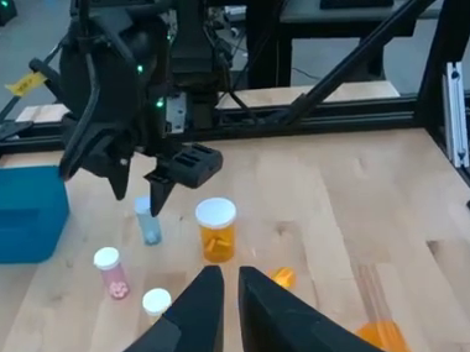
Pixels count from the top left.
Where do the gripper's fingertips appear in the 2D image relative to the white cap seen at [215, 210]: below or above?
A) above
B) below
B
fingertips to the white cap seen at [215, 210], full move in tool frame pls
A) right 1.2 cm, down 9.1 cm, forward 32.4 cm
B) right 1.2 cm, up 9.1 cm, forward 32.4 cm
A
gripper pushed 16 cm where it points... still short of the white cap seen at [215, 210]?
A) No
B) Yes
B
